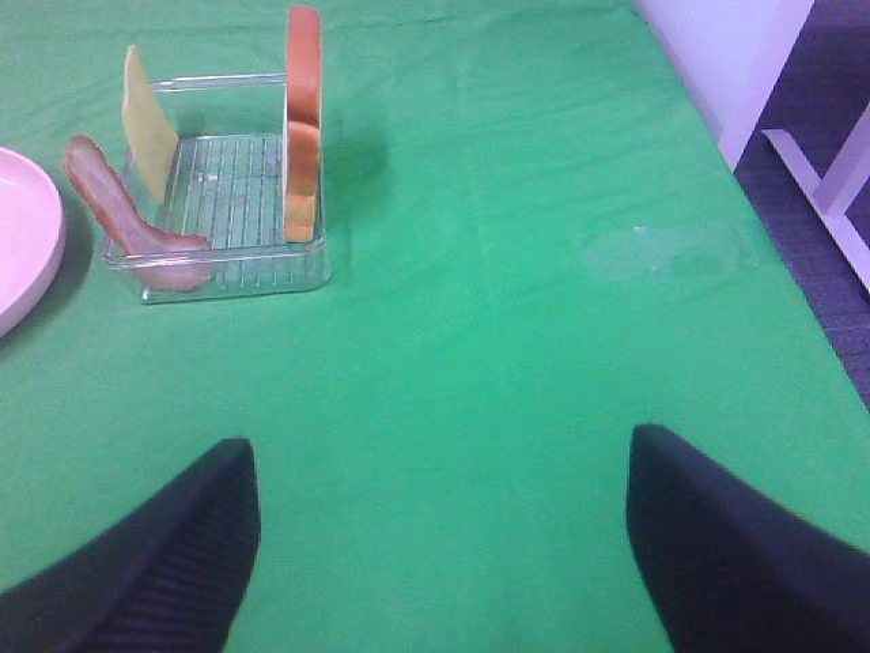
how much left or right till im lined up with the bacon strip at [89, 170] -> 196 millimeters to the left
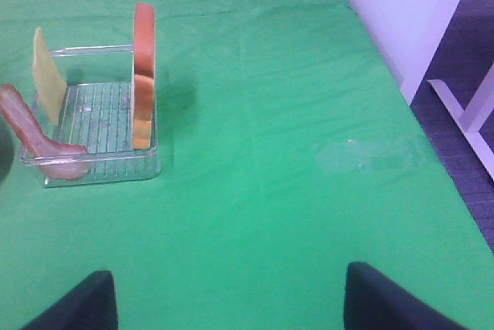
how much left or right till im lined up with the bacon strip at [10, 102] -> 197 millimeters to the left
